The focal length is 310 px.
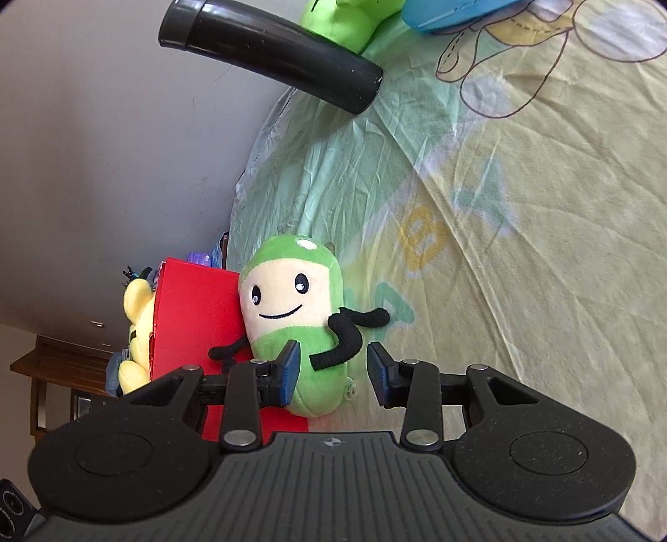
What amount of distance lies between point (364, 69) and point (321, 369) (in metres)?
0.249

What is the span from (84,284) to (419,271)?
144.7cm

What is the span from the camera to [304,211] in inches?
12.29

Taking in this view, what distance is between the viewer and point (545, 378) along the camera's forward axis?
10.0 cm

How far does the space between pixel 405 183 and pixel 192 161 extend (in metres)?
0.577

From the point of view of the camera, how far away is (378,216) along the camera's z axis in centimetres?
21.7

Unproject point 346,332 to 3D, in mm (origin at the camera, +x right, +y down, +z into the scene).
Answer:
(7, 36, 180)

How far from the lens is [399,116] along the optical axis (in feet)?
0.705

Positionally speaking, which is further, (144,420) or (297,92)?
(297,92)

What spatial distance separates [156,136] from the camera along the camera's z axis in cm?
53.0

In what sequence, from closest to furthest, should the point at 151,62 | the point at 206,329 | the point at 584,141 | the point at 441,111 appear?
the point at 584,141, the point at 441,111, the point at 206,329, the point at 151,62

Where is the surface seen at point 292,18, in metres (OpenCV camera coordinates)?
(-0.066, -0.395, 0.366)

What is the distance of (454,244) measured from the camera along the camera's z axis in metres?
0.157

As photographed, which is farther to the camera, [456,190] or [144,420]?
[456,190]

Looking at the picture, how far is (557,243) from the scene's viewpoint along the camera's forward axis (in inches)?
4.21

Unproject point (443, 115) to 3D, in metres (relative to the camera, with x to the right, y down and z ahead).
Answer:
(0.071, -0.101, 0.176)

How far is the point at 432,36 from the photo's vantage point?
0.194 meters

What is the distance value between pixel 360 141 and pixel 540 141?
169mm

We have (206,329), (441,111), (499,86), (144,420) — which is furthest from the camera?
(206,329)

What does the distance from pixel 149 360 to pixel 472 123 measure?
0.271 meters

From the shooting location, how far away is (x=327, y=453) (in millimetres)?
53

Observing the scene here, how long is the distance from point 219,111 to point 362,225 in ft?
1.494

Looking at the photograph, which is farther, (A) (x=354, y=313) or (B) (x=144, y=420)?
(A) (x=354, y=313)
